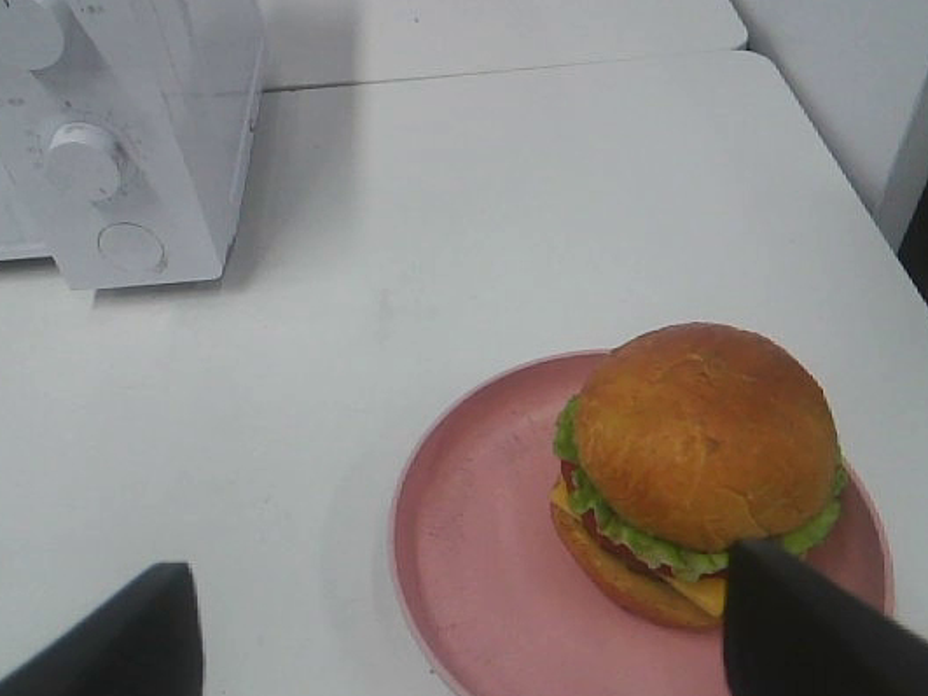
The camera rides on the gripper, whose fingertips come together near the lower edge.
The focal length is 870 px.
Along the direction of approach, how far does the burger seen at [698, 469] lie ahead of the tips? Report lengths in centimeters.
19.1 centimeters
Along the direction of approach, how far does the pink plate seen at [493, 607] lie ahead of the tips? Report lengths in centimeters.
22.6 centimeters
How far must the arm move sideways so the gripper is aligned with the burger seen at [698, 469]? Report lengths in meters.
right by 0.090 meters
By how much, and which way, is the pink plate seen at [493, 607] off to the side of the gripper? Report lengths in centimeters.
right by 2.0 centimeters
